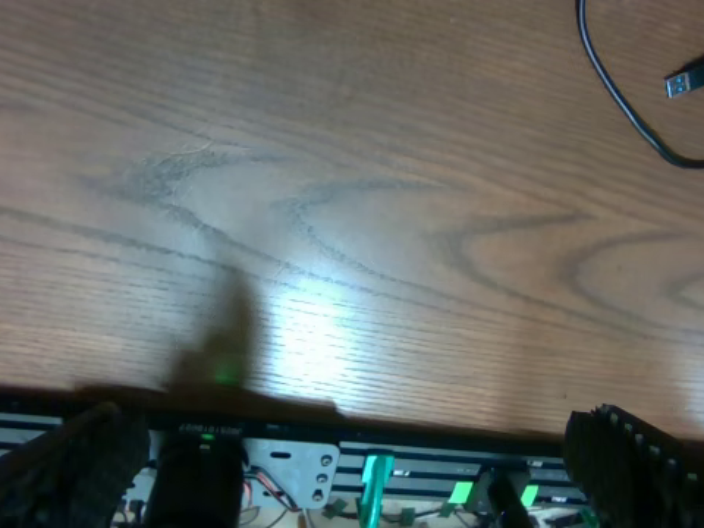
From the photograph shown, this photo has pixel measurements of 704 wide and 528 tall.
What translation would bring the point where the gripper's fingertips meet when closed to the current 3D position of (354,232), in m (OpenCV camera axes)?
(0.001, -0.055, 0.229)

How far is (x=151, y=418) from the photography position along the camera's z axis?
0.350m

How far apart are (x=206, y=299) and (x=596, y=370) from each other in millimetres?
321

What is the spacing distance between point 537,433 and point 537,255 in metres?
0.174

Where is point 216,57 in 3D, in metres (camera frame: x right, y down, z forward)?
(-0.078, -0.118, 0.273)

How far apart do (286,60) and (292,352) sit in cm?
20.1

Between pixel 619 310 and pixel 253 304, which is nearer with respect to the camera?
pixel 253 304

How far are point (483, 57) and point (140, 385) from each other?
32.8cm

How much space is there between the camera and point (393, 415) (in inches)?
15.45

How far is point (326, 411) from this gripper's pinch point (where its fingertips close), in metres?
0.301

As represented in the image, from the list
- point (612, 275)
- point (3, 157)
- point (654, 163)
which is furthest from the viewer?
point (612, 275)

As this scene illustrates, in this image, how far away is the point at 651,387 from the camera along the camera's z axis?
0.412 metres

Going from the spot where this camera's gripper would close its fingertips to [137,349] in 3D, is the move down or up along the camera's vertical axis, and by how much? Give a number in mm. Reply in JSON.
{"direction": "down", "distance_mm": 28}

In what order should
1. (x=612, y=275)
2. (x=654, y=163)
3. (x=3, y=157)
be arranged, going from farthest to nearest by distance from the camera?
1. (x=612, y=275)
2. (x=654, y=163)
3. (x=3, y=157)

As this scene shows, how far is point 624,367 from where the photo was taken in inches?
15.69

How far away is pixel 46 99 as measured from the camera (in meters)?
0.272

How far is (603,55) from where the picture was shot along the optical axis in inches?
11.59

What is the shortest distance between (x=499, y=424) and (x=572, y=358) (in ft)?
0.277

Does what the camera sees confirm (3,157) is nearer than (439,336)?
Yes

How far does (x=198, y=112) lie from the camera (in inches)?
11.16

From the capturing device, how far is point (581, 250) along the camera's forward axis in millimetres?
349

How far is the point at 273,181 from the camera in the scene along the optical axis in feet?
0.999

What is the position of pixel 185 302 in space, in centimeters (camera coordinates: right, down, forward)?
(-11.6, 2.7, 33.2)

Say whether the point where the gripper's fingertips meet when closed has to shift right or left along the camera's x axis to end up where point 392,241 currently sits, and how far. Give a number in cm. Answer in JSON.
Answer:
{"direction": "right", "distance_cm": 2.7}

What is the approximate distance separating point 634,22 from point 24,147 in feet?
1.235

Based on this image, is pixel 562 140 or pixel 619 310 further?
pixel 619 310

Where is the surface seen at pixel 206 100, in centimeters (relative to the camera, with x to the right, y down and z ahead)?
(-8.6, -9.6, 28.2)
